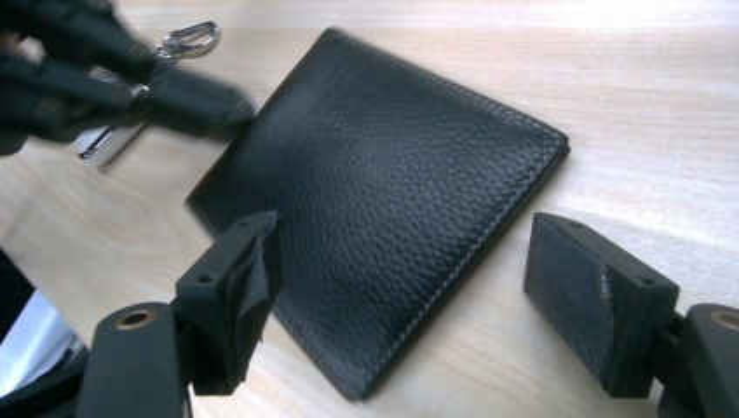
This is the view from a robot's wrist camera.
Input: Is the black wallet at (375, 201) more remote from the camera than the surface at (155, 331)?
Output: Yes.
Input: Which sits closer to the camera, the surface at (325, 168) or the surface at (541, 349), in this frame?
Output: The surface at (541, 349).
Input: Distance from the surface at (567, 110) to the black wallet at (375, 201)? In centimetres, please.
Output: 7.0 cm.
Input: what is distance between the surface at (471, 91) and the surface at (541, 349)
In centimetres, please.
Output: 8.7 cm.
Input: what is distance between the surface at (213, 281) and the surface at (155, 331)
In centimetres, please.
Output: 1.1 cm.
Input: Which one is closer up, the surface at (567, 110) or the surface at (213, 281)?
Output: The surface at (213, 281).
Input: Please report the distance between the lens and the surface at (471, 91). In centimetres, please.
Output: 13.5 cm.
